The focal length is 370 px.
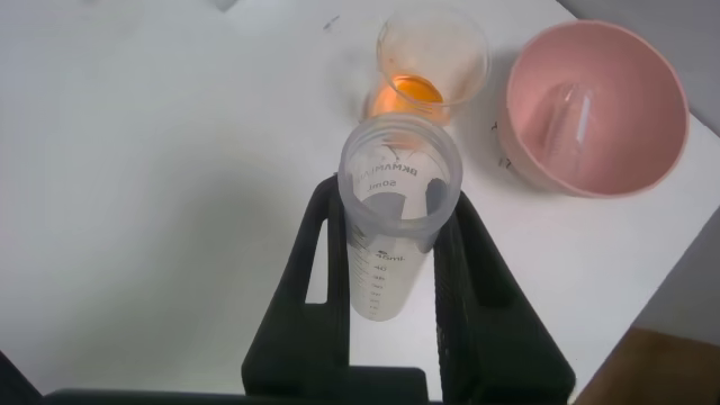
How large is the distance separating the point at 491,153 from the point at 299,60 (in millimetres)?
208

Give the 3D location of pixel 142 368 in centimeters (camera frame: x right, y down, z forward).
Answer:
(-17.7, 13.3, 29.7)

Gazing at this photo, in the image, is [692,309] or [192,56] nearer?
[192,56]

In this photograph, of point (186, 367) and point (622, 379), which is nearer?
point (186, 367)

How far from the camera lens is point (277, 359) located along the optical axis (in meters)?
0.07

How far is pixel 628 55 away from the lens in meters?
0.31

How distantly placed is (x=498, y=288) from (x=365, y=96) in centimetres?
30.2

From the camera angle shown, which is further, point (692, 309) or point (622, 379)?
point (622, 379)

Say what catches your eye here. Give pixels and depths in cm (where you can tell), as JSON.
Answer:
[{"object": "bowl", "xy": [641, 62], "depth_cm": 30.5}, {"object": "test tube", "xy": [396, 219]}, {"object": "beaker", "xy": [433, 68]}]

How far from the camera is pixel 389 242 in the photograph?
0.10 metres

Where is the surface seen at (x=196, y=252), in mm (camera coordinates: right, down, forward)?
(-140, 40, 317)

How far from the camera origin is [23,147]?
323 millimetres

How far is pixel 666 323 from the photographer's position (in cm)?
76.8

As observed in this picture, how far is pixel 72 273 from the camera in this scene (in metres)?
0.31

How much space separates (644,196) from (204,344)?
43.3 cm

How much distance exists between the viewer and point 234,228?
0.32 m

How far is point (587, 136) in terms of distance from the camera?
345mm

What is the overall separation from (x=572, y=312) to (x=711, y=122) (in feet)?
0.81
